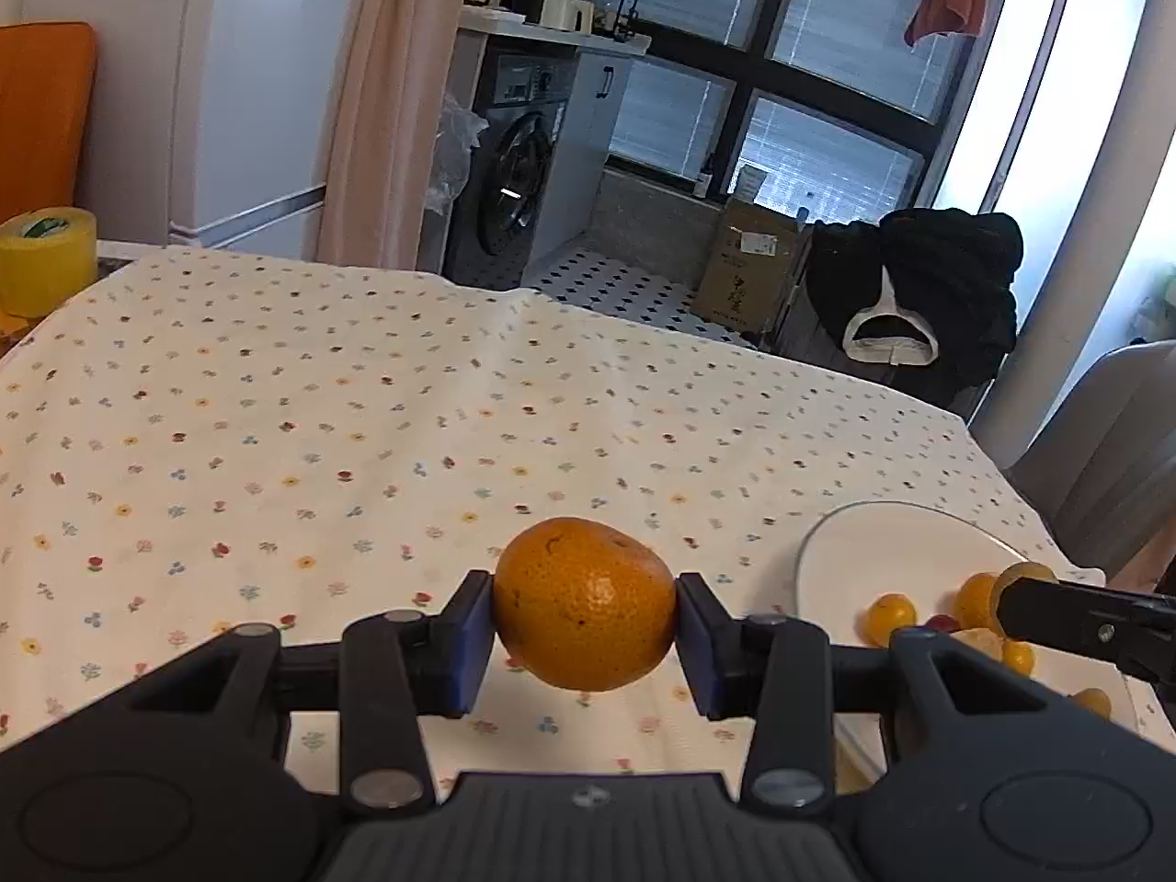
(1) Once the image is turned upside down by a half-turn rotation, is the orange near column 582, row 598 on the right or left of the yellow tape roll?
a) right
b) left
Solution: b) left
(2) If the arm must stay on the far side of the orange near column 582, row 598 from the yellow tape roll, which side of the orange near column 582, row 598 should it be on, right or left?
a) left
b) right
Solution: b) right
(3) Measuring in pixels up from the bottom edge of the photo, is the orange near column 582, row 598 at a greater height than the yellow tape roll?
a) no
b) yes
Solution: a) no
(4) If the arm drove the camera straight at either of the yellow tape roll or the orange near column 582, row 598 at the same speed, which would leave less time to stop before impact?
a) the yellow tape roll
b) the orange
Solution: b) the orange
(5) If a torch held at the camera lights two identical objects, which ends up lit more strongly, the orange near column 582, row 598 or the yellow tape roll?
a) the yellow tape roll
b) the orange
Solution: b) the orange
